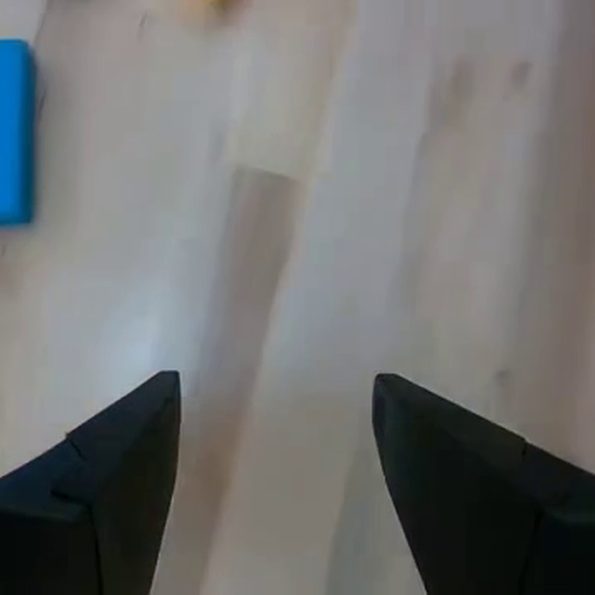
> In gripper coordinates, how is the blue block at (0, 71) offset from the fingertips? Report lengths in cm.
left 10.5; up 7.0; forward 13.9
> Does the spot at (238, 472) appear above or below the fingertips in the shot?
below
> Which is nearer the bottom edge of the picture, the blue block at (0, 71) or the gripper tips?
the gripper tips
